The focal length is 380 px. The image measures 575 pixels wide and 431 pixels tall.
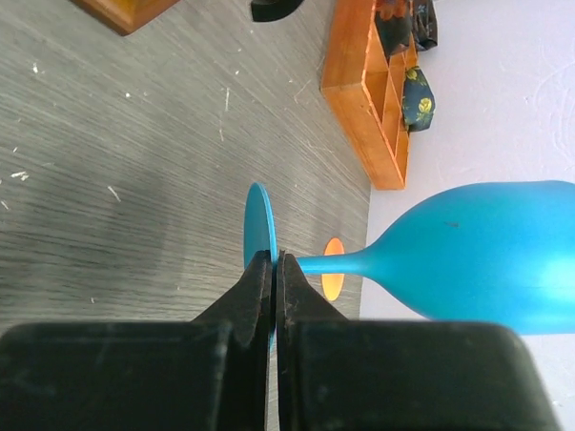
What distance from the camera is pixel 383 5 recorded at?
41.9 centimetres

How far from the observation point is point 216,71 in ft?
0.819

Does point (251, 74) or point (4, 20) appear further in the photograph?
point (251, 74)

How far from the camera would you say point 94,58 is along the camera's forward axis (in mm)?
170

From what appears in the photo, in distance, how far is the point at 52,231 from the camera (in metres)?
0.155

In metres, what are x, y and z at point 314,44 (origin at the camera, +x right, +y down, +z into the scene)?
(0.028, -0.179, 0.390)

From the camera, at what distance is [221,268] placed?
10.17 inches

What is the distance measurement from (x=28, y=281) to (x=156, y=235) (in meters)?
0.069

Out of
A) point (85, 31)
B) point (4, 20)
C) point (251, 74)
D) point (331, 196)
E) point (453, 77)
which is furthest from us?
point (453, 77)

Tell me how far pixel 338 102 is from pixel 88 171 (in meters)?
0.309

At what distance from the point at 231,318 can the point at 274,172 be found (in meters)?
0.246

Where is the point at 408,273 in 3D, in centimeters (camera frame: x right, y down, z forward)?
(5.4, 2.6, 16.9)

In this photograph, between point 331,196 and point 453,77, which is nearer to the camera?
point 331,196

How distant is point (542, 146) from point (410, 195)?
198 millimetres

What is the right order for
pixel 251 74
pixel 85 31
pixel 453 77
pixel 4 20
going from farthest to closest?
pixel 453 77
pixel 251 74
pixel 85 31
pixel 4 20

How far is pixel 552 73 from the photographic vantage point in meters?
0.572

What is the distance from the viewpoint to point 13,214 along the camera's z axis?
0.463ft

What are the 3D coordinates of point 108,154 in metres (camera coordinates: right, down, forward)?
(-0.086, -0.029, 0.177)

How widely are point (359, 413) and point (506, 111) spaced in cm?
67.7

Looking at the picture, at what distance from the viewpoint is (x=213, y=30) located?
0.245 meters

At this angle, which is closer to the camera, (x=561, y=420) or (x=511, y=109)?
(x=561, y=420)

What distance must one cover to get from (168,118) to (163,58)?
0.033 m

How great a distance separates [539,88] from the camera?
22.66 inches
